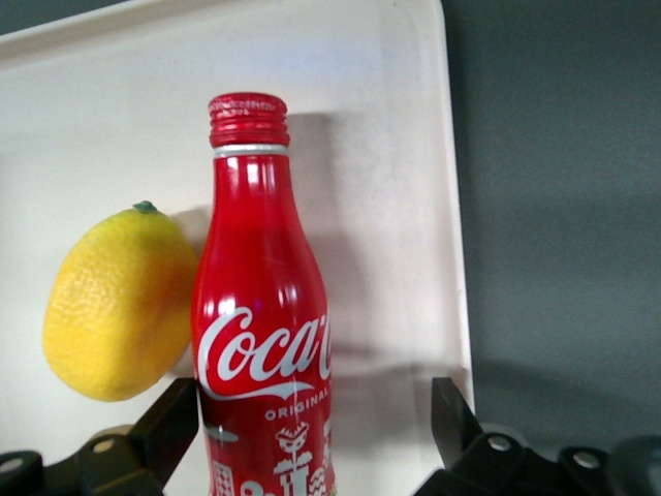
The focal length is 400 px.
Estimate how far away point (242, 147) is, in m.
0.131
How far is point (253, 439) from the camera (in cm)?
13.0
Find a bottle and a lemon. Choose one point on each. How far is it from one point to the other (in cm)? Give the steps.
Bottle: at (263, 311), depth ≈ 12.6 cm
Lemon: at (116, 304), depth ≈ 14.3 cm
Difference across the image ≈ 5.7 cm
Depth difference = 14.3 - 12.6 = 1.7 cm
Straight-line distance = √(difference across the image² + depth difference²) = √(5.7² + 1.7²) = 5.9 cm
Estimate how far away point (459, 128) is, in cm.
16.7
